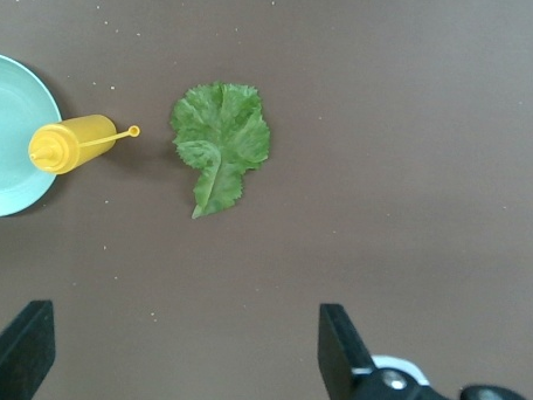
Is the gripper's horizontal pixel coordinate larger or smaller than the yellow squeeze bottle near 68,144's, when x is measured from the left edge of the camera image? larger
Relative to the yellow squeeze bottle near 68,144, does the gripper go toward or away from it when sliding slightly left in the camera's view? toward
